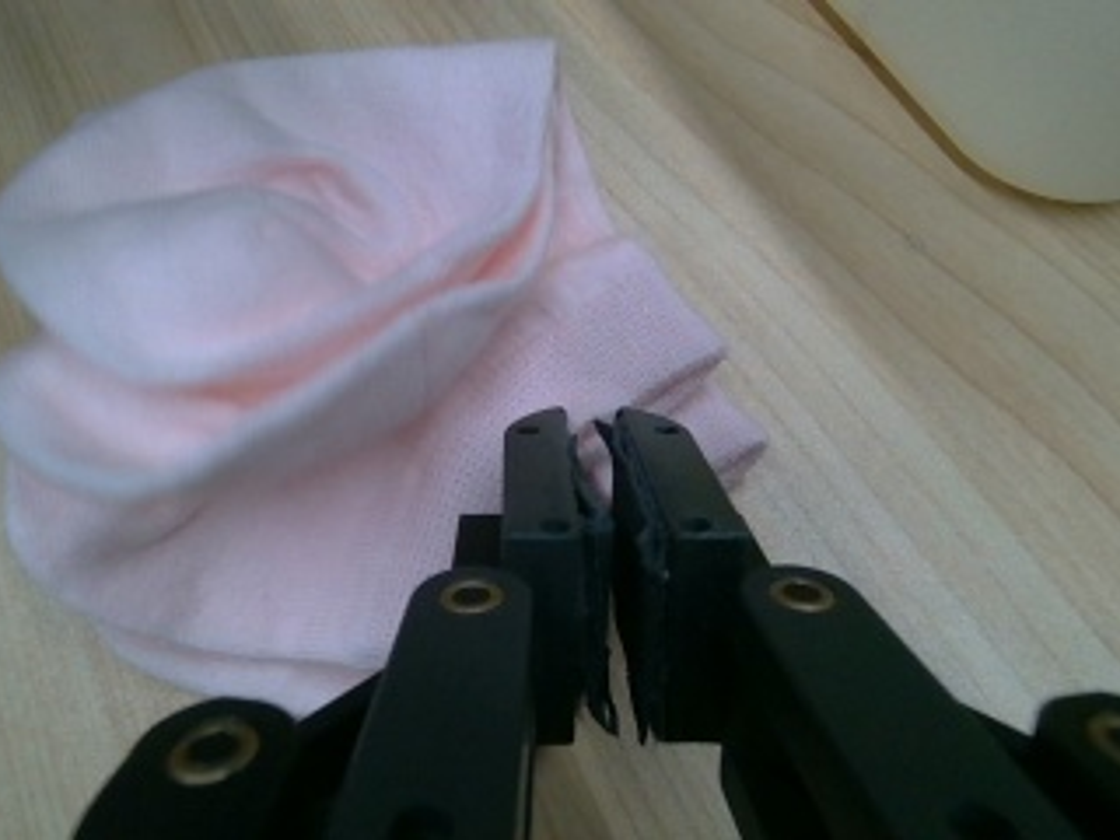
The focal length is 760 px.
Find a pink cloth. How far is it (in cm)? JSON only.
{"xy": [327, 274], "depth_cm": 10.1}
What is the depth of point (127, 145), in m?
0.114
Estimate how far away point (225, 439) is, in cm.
9.1
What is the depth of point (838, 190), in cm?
14.3
